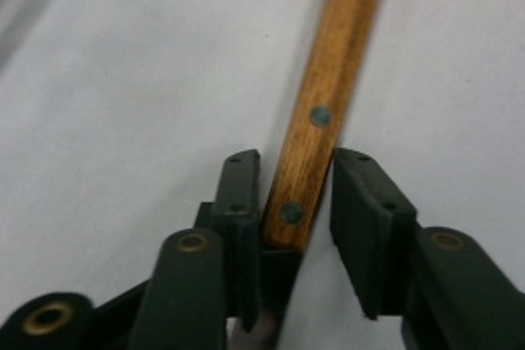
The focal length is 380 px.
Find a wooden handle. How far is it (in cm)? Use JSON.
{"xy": [338, 46], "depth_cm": 10.8}
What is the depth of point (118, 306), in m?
0.06
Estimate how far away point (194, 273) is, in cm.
6.0
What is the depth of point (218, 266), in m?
0.06
